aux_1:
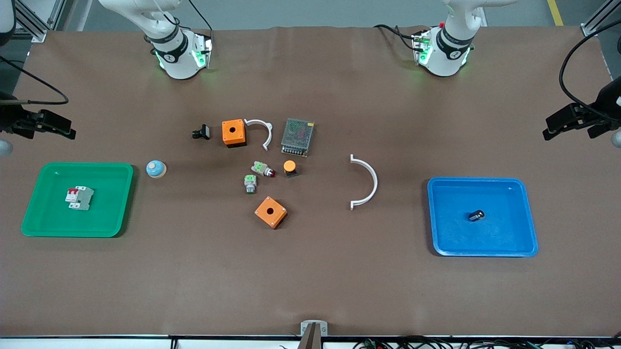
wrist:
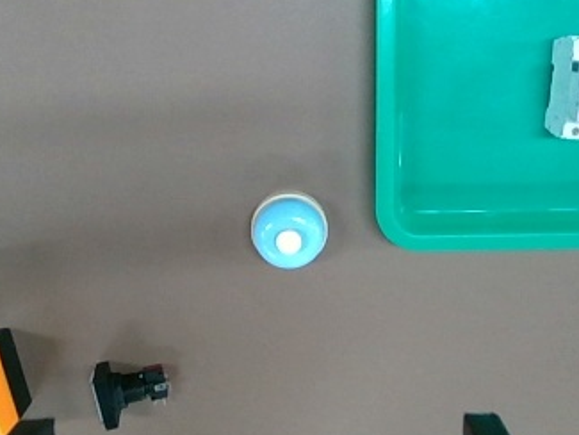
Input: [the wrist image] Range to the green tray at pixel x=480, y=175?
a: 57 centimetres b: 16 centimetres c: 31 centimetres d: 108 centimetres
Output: a
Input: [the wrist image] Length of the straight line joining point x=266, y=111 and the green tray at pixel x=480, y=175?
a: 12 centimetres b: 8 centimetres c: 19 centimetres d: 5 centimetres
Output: c
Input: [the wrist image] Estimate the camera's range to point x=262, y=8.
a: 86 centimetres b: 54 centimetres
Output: b
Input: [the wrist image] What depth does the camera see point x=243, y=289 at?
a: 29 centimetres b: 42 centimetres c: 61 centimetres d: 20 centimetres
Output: c
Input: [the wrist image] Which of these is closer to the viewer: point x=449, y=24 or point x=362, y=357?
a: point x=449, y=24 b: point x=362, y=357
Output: a
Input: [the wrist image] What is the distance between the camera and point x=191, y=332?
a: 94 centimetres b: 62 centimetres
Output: b
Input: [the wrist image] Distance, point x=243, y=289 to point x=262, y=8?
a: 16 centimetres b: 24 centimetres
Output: b
